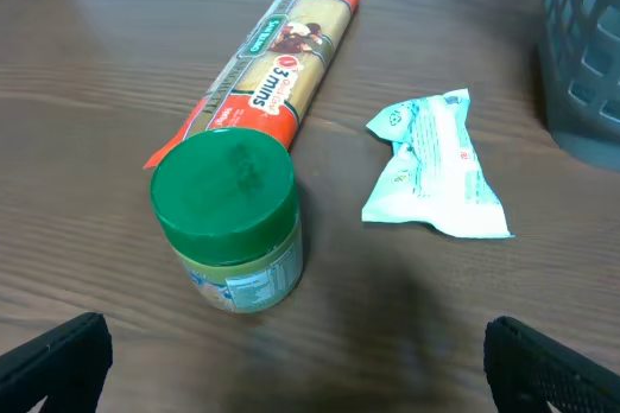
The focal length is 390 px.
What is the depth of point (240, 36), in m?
0.414
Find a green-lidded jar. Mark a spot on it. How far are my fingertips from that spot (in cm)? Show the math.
Where the fingertips would meet: at (291, 336), depth ≈ 9.5 cm
Green-lidded jar: at (223, 183), depth ≈ 17.1 cm
Ahead = object depth - fingertip depth = 17.1 - 9.5 = 7.6 cm
Right of the fingertips ≈ -3.1 cm
Down from the fingertips ≈ -4.1 cm
Straight-line distance = √(ahead² + right² + down²) = √(7.6² + (-3.1)² + (-4.1)²) = 9.2 cm
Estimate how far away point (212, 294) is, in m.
0.198
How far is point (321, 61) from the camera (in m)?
0.336
